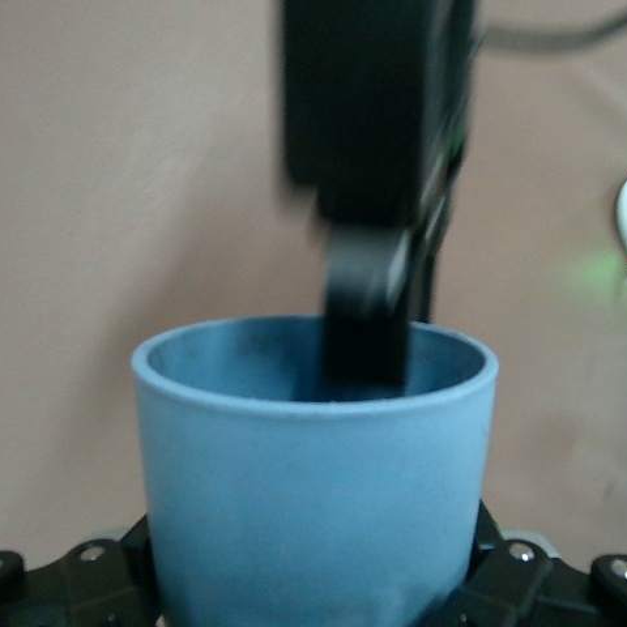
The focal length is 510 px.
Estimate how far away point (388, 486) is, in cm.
9.3
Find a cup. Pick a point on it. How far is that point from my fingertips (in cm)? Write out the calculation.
Where the fingertips would meet: pixel (325, 510), depth ≈ 16.4 cm
Cup: pixel (314, 502), depth ≈ 9.0 cm
Forward = object depth - fingertip depth = 9.0 - 16.4 = -7.4 cm
Right of the fingertips ≈ 0.3 cm
Down from the fingertips ≈ -3.0 cm
Straight-line distance = √(forward² + right² + down²) = √((-7.4)² + 0.3² + (-3.0)²) = 8.0 cm
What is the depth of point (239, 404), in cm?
8.7
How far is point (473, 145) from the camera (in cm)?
61.1
